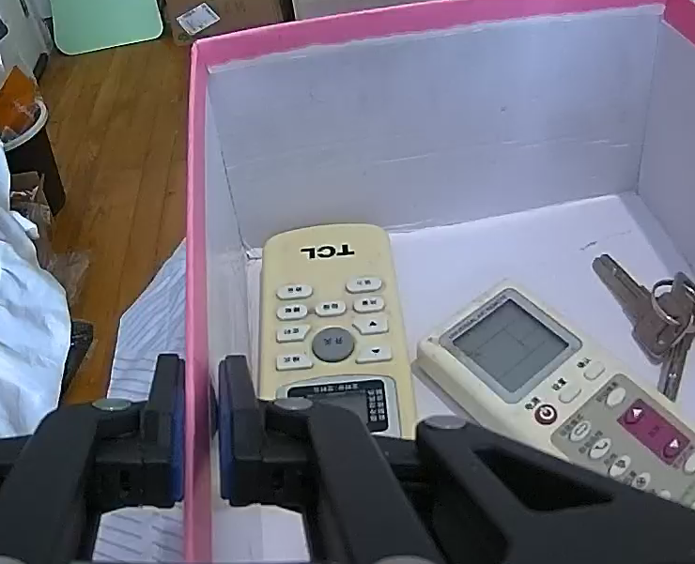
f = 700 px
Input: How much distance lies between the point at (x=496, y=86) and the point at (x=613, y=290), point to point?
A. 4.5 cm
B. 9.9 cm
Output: B.
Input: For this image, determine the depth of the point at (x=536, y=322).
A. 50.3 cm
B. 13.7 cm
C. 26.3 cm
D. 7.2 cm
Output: C.
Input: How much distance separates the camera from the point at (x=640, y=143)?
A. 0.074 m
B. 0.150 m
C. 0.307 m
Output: C.
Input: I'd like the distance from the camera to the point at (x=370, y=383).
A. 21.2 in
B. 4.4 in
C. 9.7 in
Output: C.
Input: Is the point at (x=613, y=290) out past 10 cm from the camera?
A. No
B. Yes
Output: B.
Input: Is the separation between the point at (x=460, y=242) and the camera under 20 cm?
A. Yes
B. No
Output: B.
